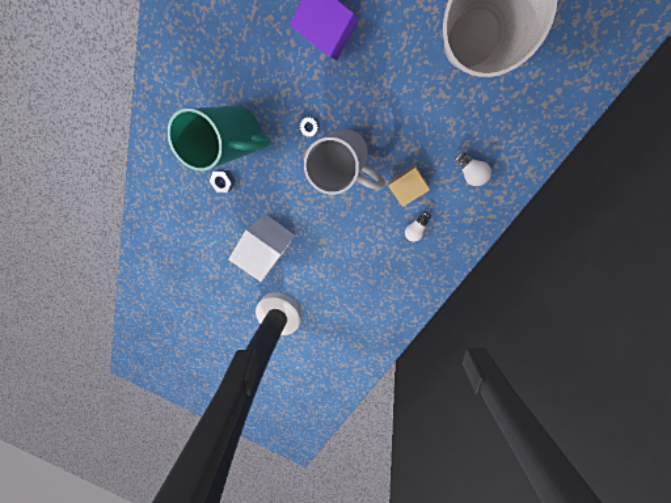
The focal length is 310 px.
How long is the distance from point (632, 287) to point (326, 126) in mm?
572

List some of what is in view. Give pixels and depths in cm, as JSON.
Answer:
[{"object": "cup", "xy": [494, 33], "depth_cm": 34.9}, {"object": "gear", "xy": [315, 126], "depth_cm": 42.6}, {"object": "block", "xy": [408, 185], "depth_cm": 42.4}, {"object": "mug", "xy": [340, 163], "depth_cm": 45.0}, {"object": "bulb", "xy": [417, 227], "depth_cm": 45.0}]

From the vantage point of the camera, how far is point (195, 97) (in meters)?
0.454

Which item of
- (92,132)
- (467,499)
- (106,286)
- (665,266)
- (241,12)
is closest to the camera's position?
(241,12)

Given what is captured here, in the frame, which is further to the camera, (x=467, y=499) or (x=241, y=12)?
(x=467, y=499)

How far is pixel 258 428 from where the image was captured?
0.809 m

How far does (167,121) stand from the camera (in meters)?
0.480

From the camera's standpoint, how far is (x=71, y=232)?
5.568 ft

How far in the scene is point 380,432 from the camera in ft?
6.329

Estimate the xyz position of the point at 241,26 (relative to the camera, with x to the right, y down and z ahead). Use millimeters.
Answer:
(-123, -295, 401)

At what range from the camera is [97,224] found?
1.633m

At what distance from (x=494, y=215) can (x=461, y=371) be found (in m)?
0.576

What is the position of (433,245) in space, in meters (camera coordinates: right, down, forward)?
(0.154, -0.009, 0.482)

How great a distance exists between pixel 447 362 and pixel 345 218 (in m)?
0.686

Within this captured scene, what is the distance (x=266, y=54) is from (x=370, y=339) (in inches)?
19.70

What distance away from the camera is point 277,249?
1.526ft

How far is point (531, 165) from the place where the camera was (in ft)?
1.328

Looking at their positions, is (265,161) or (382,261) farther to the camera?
(382,261)
